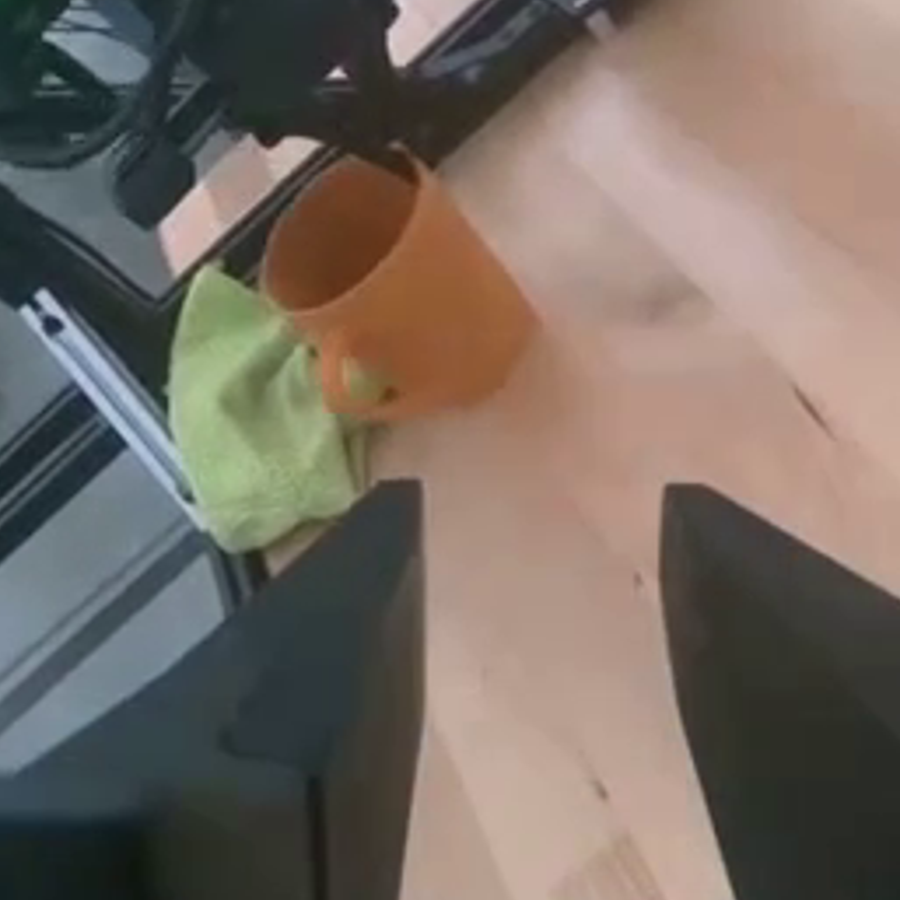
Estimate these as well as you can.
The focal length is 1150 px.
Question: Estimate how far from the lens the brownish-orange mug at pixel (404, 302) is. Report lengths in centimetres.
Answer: Close to 45 cm.

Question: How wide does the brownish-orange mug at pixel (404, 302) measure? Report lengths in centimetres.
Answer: My estimate is 8 cm.

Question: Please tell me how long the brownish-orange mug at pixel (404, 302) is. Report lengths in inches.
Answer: Roughly 5 in.

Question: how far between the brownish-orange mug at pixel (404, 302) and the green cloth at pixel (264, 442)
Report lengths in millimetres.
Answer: Best guess: 130 mm.

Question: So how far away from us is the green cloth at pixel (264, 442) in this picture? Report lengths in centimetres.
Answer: Its depth is about 54 cm.

